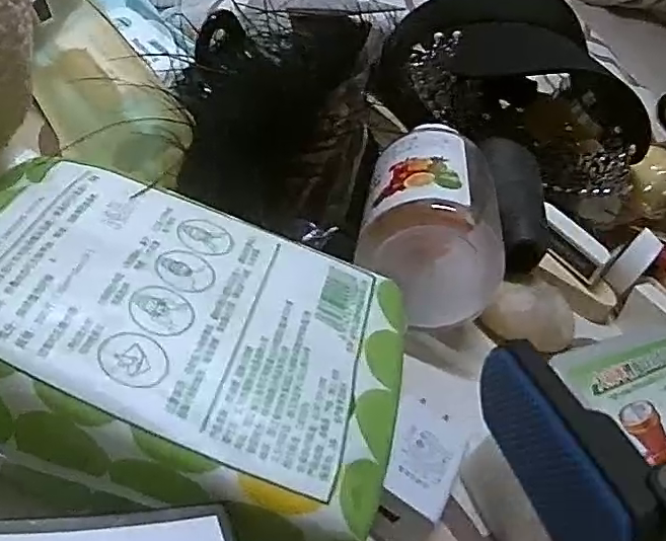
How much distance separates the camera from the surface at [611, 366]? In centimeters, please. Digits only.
22.0
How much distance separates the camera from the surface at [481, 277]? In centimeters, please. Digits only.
27.2
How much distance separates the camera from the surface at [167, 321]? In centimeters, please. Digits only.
16.6
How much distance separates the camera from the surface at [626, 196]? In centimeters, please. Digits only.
39.9
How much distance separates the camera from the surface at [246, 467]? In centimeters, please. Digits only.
14.5
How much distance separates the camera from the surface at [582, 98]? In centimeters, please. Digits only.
40.4
